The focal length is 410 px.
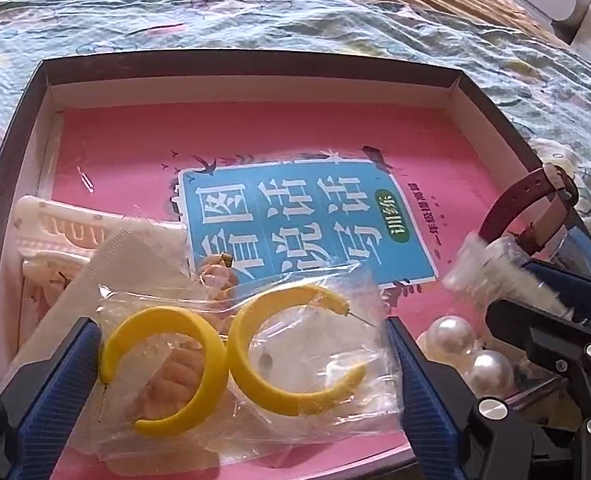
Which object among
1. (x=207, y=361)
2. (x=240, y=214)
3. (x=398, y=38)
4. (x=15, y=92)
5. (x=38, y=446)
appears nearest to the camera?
(x=38, y=446)

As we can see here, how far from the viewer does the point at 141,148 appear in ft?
0.697

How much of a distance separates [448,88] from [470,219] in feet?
0.405

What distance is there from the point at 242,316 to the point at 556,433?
3.28 inches

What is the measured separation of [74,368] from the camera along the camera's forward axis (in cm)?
8.7

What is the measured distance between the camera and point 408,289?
194 mm

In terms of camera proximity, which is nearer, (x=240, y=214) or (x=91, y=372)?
(x=91, y=372)

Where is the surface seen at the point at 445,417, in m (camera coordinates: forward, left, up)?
(0.077, -0.032, -0.037)

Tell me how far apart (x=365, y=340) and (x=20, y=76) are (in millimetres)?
294

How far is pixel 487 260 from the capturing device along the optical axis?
16.1cm

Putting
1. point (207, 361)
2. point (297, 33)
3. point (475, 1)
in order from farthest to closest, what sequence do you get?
1. point (475, 1)
2. point (297, 33)
3. point (207, 361)

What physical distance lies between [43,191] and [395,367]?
0.180 meters

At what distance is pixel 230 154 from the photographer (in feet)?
0.737

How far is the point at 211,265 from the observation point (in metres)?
0.159

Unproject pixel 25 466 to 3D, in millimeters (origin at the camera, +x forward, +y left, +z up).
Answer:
(57, 49, -44)

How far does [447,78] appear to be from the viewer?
0.954 feet

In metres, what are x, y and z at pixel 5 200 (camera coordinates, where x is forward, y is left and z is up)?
(0.143, 0.122, 0.016)

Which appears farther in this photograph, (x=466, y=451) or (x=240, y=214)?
(x=240, y=214)

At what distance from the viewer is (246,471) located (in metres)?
0.127

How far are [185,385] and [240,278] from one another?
0.076 meters

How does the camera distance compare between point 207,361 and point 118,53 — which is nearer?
point 207,361

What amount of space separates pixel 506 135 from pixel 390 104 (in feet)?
0.294

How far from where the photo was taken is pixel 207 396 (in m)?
0.093
